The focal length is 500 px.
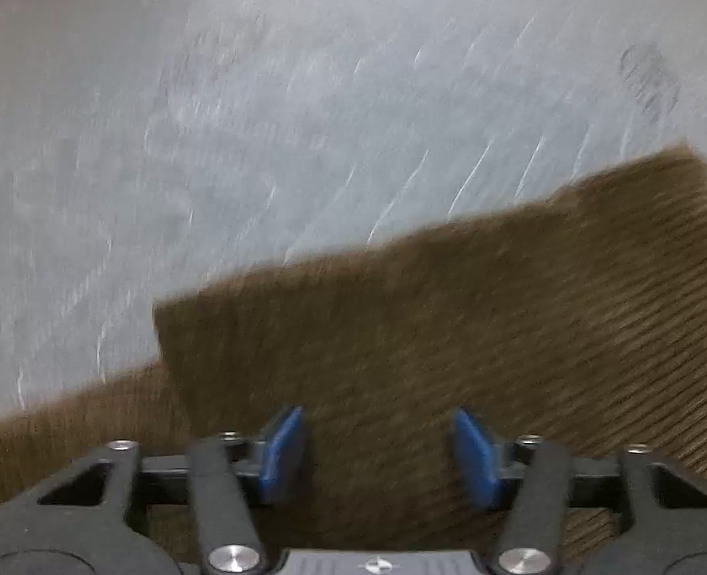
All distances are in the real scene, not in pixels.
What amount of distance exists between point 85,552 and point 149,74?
0.39 m

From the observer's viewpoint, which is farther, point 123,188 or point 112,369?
point 123,188

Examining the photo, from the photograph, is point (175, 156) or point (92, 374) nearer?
point (92, 374)

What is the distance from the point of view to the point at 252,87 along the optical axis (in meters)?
0.35

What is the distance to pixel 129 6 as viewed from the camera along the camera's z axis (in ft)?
1.36

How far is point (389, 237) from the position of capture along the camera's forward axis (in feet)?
0.94

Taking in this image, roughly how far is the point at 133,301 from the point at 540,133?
303 mm

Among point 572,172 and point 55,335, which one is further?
point 572,172

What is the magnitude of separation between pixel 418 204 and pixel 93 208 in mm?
208

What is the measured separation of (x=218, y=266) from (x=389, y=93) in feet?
0.61

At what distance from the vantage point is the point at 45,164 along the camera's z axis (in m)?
0.30

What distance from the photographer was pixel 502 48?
0.40 meters

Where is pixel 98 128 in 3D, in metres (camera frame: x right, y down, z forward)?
(-0.192, -0.119, 0.323)

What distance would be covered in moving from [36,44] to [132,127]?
22.2cm

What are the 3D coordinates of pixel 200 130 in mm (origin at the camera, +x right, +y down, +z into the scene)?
(-107, -109, 323)

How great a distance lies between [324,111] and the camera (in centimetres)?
33.8

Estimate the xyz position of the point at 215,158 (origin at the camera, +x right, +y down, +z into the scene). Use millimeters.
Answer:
(-92, -85, 311)

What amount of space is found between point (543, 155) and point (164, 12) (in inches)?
14.69

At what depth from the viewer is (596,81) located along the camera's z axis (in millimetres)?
390

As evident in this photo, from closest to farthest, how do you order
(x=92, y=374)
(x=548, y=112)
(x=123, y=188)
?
1. (x=92, y=374)
2. (x=123, y=188)
3. (x=548, y=112)

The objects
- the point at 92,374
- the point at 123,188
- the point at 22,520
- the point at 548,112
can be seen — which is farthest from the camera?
the point at 548,112

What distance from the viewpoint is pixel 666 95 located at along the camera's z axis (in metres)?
0.40

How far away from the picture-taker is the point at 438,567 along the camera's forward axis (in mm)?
61
